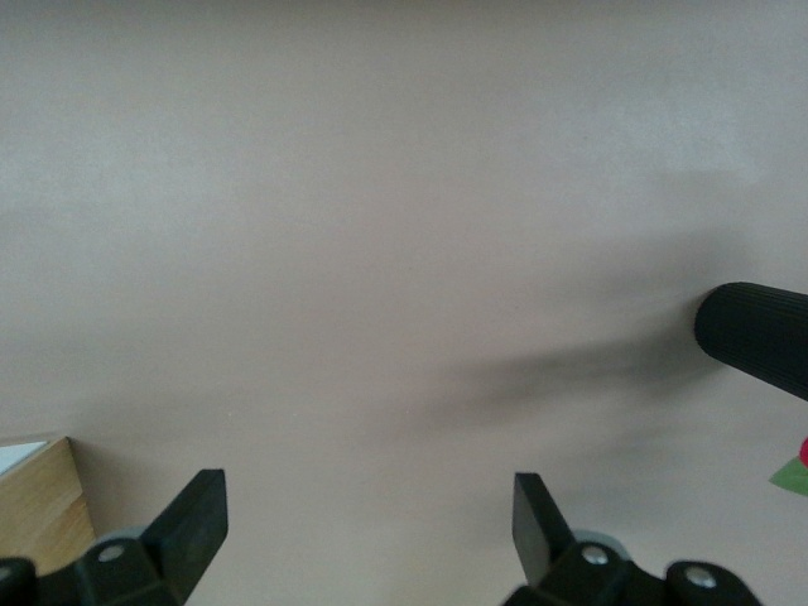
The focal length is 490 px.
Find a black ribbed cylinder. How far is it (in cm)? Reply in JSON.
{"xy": [750, 325], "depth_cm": 47.0}
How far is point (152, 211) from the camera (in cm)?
52.8
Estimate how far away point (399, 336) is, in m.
0.564
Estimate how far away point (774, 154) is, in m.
0.537
